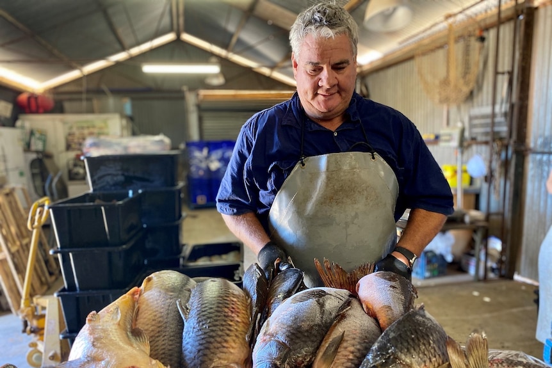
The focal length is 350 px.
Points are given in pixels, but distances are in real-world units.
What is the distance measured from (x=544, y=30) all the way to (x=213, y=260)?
14.2 feet

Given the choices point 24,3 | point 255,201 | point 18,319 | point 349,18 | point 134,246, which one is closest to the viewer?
point 349,18

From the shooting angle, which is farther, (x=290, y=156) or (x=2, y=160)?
(x=2, y=160)

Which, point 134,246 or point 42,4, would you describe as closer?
point 134,246

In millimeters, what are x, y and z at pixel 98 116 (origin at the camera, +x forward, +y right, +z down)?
(9086, -4633, -1759)

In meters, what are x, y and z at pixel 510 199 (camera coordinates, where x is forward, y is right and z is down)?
(4.30, 2.90, 0.19)

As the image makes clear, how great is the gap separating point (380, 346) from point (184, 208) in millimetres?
9504

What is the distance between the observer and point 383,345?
0.71 meters

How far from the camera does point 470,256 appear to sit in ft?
15.1

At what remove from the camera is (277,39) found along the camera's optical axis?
8680 mm

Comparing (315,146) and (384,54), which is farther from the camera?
(384,54)

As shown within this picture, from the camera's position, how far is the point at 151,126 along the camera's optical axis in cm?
1185

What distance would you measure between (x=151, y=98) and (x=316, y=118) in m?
11.5

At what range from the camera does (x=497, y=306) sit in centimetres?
372

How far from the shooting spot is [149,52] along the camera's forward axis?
11.8 m

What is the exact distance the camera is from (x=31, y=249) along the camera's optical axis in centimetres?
301

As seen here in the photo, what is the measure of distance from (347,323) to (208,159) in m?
8.44

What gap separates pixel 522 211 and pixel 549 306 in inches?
86.3

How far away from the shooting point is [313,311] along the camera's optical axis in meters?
0.82

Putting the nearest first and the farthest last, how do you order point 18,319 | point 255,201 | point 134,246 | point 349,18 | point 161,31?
point 349,18 → point 255,201 → point 134,246 → point 18,319 → point 161,31

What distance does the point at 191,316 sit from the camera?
36.3 inches

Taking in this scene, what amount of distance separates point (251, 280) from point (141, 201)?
212 centimetres

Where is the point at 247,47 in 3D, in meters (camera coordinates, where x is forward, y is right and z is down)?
(10.42, -0.86, -4.09)
